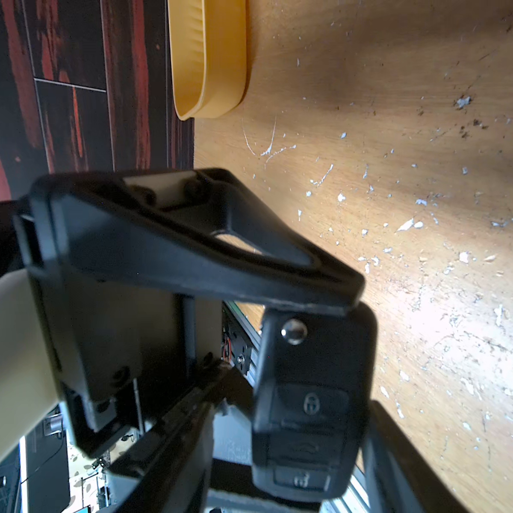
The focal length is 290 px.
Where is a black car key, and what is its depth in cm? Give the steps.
Location: (315, 367)
Edge pixels: (254, 393), (367, 406)
Apparent size = √((367 − 254)² + (406 − 393)²) = 114 px
Real size ≈ 3.1 cm
Depth = focal length × real size / apparent size = 290 × 3.1 / 114 = 7.9 cm
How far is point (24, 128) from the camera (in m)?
0.53
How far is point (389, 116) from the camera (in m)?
0.22
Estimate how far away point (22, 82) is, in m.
0.51
